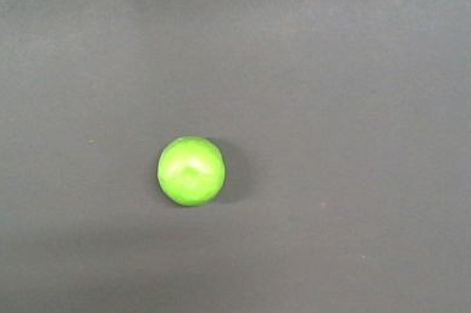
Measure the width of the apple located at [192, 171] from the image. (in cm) Probably around 7.6cm.
